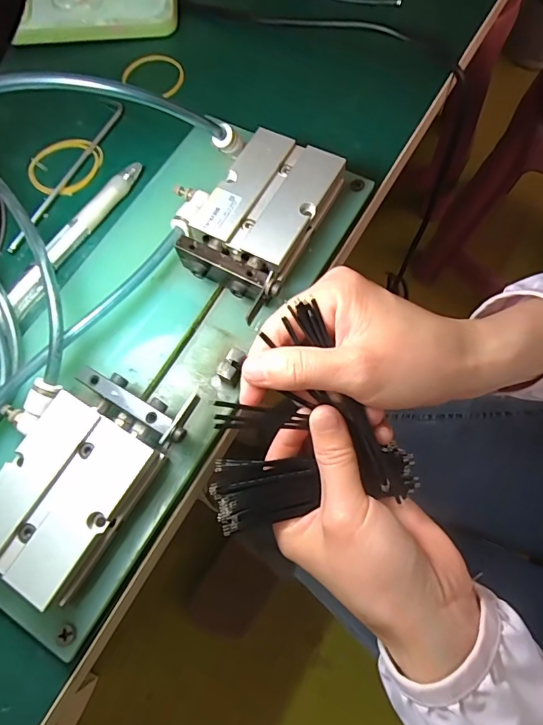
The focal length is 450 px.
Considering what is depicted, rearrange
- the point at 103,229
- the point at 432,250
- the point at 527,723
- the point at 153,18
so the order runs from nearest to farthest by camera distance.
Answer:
the point at 527,723 < the point at 103,229 < the point at 153,18 < the point at 432,250

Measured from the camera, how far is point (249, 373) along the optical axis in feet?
0.664

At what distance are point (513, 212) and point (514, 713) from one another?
1.138m

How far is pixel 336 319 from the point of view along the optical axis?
8.09 inches

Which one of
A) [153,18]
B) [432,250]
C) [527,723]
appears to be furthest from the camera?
[432,250]

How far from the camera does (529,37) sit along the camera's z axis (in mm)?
1171

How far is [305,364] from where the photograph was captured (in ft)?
0.634

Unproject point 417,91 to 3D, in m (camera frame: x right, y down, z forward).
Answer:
(0.095, -0.176, 0.290)

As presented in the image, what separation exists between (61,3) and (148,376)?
0.296 metres

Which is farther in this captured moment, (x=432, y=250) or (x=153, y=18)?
(x=432, y=250)

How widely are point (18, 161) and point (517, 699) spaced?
40.1cm

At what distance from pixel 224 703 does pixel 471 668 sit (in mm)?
850

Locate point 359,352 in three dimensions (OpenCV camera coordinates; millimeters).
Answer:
(38, -4, 191)

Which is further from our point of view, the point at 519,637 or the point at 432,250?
the point at 432,250

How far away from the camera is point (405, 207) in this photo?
3.540 feet

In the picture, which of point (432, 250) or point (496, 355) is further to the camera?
point (432, 250)

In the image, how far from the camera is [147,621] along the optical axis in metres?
0.854

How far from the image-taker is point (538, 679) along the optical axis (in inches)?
7.66

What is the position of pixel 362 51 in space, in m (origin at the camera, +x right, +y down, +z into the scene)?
(0.062, -0.211, 0.302)

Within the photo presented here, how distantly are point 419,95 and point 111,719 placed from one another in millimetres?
1009

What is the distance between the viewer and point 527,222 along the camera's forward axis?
1.091 metres

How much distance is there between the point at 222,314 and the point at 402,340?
9.3 cm

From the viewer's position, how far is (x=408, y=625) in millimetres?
185
